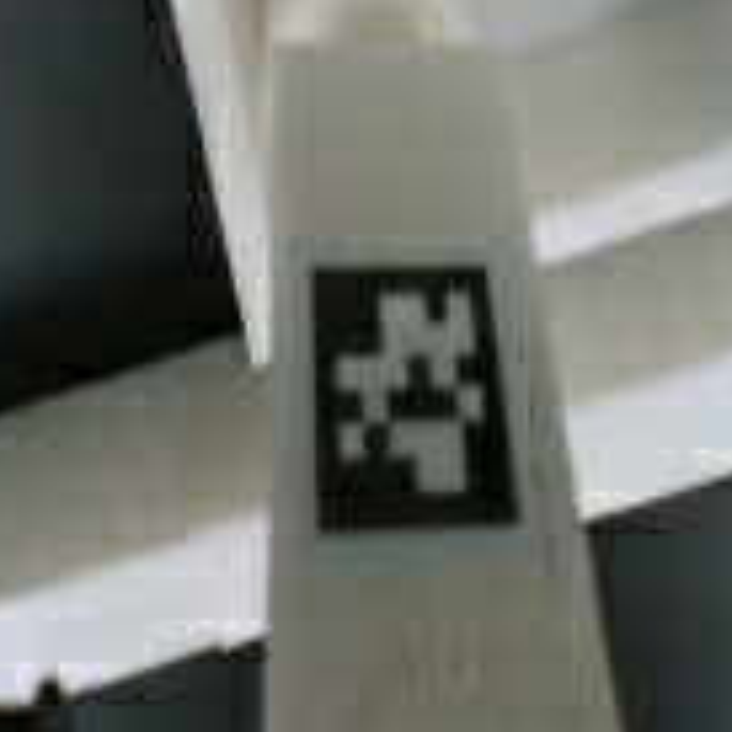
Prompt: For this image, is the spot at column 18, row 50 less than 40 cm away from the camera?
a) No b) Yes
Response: b

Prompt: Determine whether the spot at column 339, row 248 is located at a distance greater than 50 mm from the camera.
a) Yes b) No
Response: a

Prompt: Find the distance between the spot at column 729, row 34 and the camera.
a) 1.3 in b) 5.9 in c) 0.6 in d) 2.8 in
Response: b

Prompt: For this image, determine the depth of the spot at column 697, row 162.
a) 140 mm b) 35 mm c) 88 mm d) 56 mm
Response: a

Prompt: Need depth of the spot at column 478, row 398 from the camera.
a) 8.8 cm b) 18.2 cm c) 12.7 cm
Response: a

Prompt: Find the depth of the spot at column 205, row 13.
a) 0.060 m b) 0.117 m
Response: b

